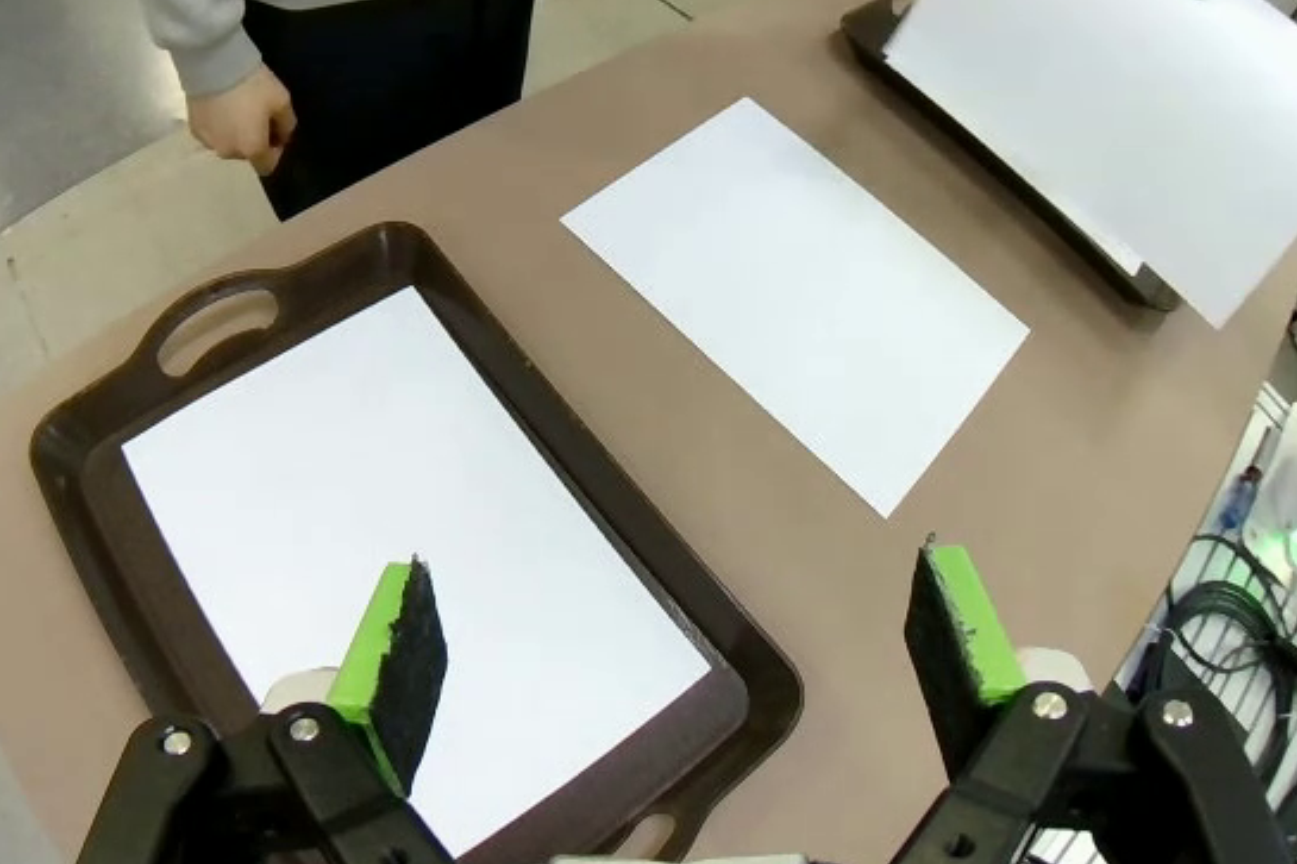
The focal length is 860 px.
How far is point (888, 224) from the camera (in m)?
0.645
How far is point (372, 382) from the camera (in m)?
0.495
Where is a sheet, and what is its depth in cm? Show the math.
Position in the image: (774, 263)
Opposite edges: (659, 153), (958, 425)
Apparent span = √((958 - 659)² + (425 - 153)²) = 404 px
Actual span ≈ 29.5 cm
Depth = focal length × actual span / apparent span = 860 × 29.5 / 404 = 62.8 cm
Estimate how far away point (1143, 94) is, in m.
0.470
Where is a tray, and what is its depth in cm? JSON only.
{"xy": [672, 769], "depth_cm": 40.8}
